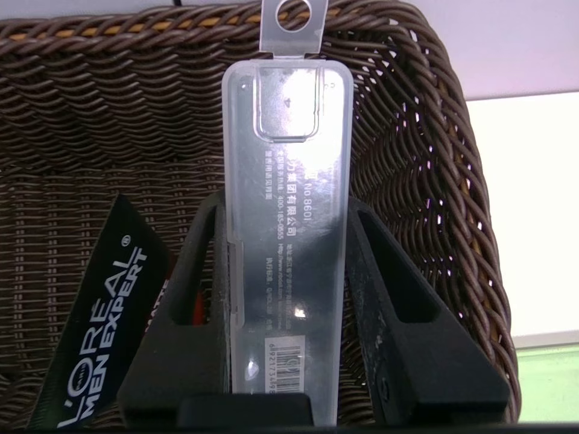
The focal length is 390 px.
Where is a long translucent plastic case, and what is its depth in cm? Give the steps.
Pixel: (286, 94)
Edge pixels: (226, 209), (346, 214)
Size in pixels = √((346 - 226)² + (214 - 209)²) = 120 px
Physical size ≈ 4.2 cm
Distance = focal length · physical size / size in pixels = 390 · 4.2 / 120 = 13.7 cm
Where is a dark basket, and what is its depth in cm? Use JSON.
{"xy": [39, 115], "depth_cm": 20.5}
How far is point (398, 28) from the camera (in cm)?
16.6
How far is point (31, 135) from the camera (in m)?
0.22
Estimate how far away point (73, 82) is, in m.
0.19
